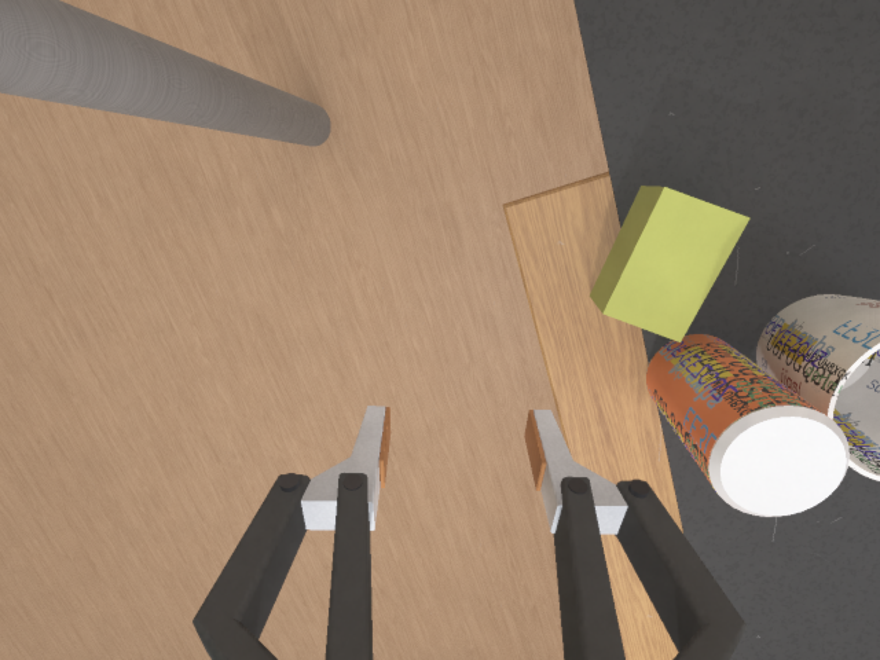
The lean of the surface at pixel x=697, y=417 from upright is 0 deg.
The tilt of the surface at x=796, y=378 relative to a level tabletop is 86 deg.
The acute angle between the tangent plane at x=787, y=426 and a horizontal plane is 0 deg.
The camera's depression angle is 71 deg.
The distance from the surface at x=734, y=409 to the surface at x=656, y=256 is 9.7 cm.
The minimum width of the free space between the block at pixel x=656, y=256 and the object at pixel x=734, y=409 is 1.7 cm.
